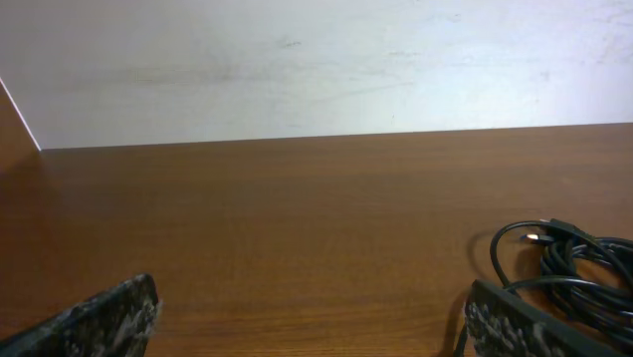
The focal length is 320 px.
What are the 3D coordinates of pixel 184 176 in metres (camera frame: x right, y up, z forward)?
(-0.209, 0.004, 0.512)

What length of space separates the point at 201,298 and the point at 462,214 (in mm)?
310

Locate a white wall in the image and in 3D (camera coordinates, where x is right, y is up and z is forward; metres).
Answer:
(317,59), at (0.003, 0.202, 0.549)

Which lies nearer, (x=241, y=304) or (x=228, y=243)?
(x=241, y=304)

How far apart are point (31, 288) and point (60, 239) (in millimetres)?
79

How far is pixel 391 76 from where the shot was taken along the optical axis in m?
0.565

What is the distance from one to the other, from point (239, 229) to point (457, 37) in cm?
46.5

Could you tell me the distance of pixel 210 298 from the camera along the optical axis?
1.001ft

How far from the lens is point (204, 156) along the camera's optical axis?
0.574 meters

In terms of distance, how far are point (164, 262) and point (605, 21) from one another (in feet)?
2.455

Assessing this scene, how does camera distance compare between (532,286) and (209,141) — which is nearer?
(532,286)

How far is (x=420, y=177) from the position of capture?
47.7 cm

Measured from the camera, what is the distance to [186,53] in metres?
0.543

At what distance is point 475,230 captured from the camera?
1.209 ft

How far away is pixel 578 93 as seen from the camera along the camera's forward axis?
581 mm

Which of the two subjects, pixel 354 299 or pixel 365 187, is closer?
pixel 354 299

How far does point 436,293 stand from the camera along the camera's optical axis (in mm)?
296

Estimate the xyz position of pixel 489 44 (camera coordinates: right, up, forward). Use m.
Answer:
(0.292, 0.226, 0.540)
